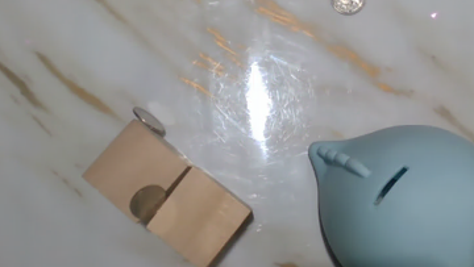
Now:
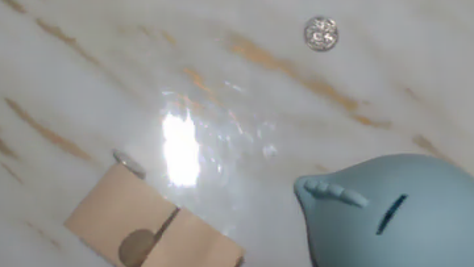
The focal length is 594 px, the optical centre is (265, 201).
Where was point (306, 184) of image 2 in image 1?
[318, 150]
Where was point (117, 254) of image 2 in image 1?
[129, 207]
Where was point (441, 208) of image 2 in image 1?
[442, 183]
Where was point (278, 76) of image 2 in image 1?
[300, 40]
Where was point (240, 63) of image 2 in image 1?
[263, 25]
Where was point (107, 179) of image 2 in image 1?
[124, 135]
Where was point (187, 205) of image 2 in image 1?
[199, 164]
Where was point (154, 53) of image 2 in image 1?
[179, 11]
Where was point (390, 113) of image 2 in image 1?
[411, 82]
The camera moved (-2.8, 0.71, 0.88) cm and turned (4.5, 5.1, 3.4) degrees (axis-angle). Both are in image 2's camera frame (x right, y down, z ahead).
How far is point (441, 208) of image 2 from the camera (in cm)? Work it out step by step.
Match in image 1: (442, 183)
Lens distortion: small
With the camera's turn undone = (442, 183) rotated by (-4.5, -5.1, -3.4) degrees = (386, 221)
Parallax in x = 386 - 441 = -55 px
Pixels from centre = 386 - 265 = 121 px
Depth = (focal length × move right - pixels from centre × move ahead) / parallax = (594 × (-2.8) - 121 × 0.88) / (-55) = (-1663.2 - 106.48) / (-55) = -1769.68 / (-55) = 32.2 cm
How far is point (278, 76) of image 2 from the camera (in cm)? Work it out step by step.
Match in image 1: (300, 40)
Lens distortion: small
With the camera's turn undone = (300, 40) rotated by (-4.5, -5.1, -3.4) degrees = (239, 89)
Parallax in x = 239 - 278 = -39 px
Pixels from centre = 239 - 265 = -26 px
Depth = (focal length × move right - pixels from centre × move ahead) / parallax = (594 × (-2.8) - (-26) × 0.88) / (-39) = (-1663.2 - (-22.88)) / (-39) = -1640.32 / (-39) = 42.1 cm
